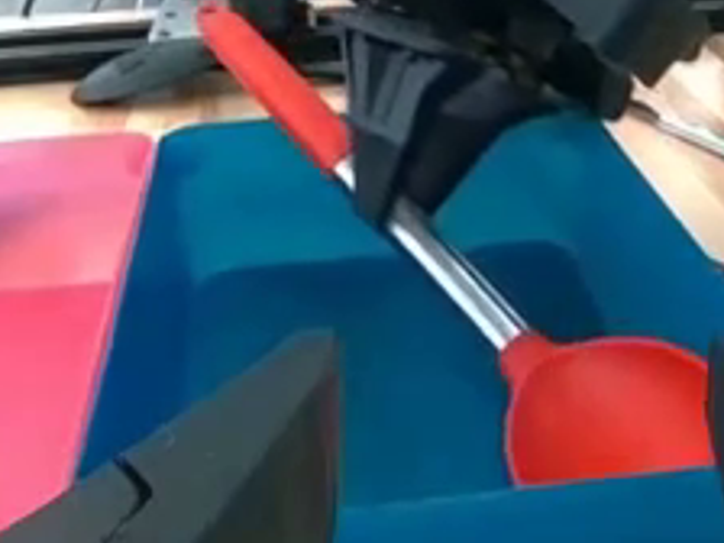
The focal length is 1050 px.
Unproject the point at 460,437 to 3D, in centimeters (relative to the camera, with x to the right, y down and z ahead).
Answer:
(3.7, 6.1, 39.1)

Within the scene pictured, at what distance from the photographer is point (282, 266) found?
49.7 centimetres

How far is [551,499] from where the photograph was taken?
0.26 meters

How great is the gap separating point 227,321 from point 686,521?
249 millimetres

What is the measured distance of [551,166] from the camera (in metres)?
0.48

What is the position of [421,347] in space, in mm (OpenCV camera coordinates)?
(26, 31, 438)

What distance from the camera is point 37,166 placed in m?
0.47

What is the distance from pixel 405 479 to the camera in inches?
14.63

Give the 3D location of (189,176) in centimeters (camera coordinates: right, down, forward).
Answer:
(-7.7, -4.3, 47.5)

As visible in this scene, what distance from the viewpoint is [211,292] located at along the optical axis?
482mm

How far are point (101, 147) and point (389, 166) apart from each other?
0.17m

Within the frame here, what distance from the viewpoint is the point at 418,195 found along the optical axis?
1.227 ft

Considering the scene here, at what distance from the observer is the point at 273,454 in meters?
0.08

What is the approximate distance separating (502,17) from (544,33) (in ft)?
0.05

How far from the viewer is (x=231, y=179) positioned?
479 mm
